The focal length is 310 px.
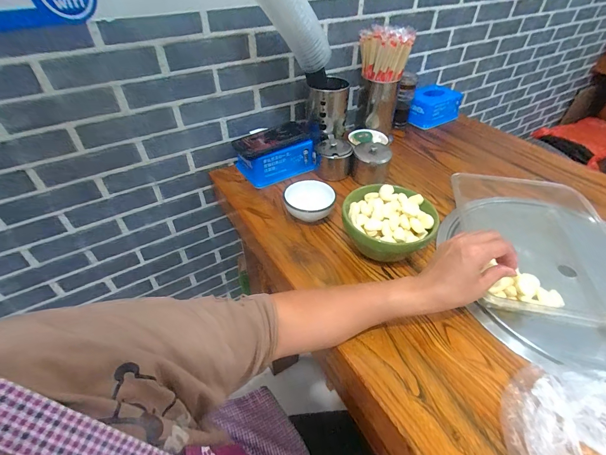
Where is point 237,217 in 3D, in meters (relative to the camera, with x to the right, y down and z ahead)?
(-0.180, -0.026, 0.839)

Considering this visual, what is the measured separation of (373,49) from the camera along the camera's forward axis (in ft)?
2.329

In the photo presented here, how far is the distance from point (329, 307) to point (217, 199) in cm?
50.4

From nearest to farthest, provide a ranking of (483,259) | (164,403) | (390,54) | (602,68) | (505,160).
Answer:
(164,403), (483,259), (390,54), (505,160), (602,68)

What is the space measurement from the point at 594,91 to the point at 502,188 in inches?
67.81

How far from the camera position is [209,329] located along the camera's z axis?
0.306 m

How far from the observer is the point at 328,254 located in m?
0.540

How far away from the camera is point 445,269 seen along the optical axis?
0.362 meters

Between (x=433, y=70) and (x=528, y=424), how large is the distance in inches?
38.09

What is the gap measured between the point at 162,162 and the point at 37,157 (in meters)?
0.204

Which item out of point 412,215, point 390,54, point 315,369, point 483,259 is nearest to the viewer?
point 483,259

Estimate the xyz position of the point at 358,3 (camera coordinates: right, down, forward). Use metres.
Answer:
(0.127, -0.510, 0.701)

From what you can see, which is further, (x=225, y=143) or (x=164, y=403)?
(x=225, y=143)

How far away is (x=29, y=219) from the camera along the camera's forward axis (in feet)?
1.913

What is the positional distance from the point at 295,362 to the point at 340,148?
0.860 metres

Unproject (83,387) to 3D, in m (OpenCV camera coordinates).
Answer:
(-0.130, 0.095, 0.182)

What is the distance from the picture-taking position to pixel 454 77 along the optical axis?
104.5cm

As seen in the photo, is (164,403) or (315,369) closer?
(164,403)

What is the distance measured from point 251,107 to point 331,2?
0.946ft

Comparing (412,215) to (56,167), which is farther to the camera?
(56,167)

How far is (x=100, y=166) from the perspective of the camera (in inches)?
23.36

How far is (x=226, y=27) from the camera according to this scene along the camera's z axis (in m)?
0.582

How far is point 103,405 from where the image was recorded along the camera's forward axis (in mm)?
185
